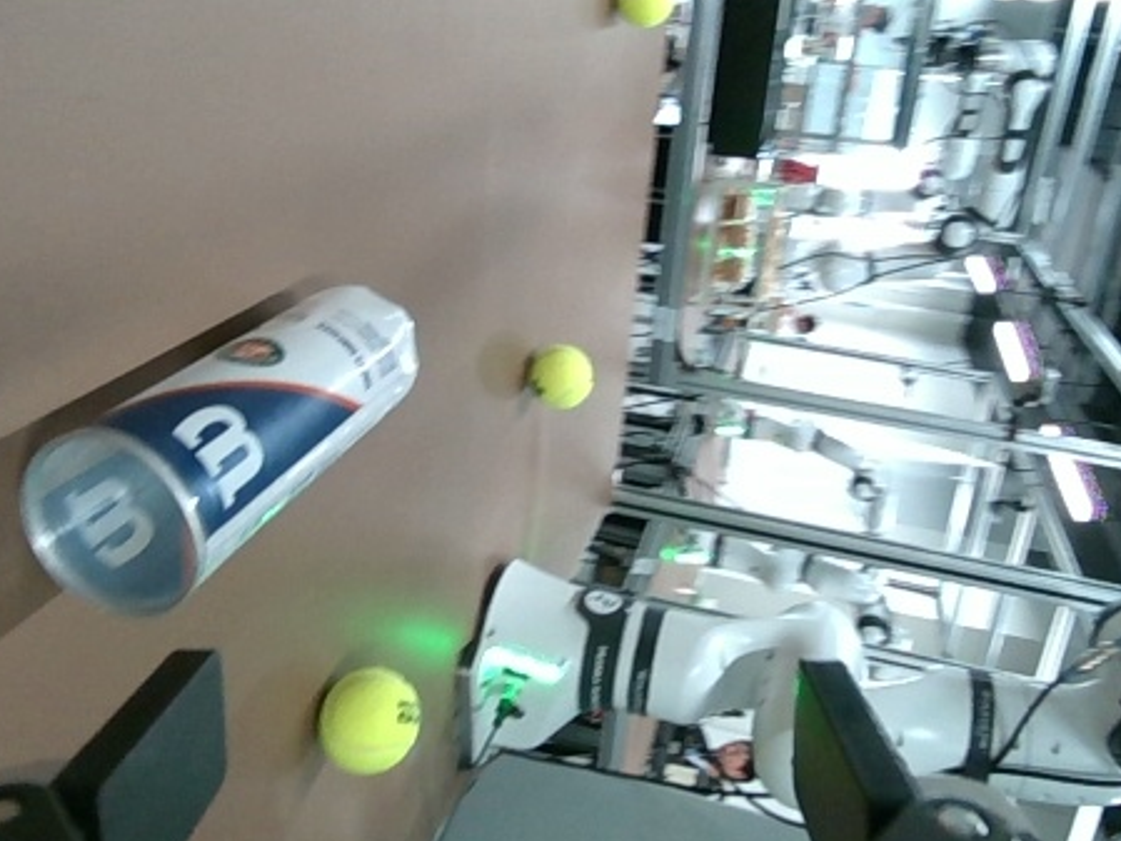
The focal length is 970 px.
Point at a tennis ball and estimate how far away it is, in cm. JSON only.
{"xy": [373, 709], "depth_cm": 63.2}
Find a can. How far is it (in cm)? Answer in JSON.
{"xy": [146, 497], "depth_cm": 35.2}
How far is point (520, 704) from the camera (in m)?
0.989
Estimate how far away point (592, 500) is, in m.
1.544
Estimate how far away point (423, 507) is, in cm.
77.9
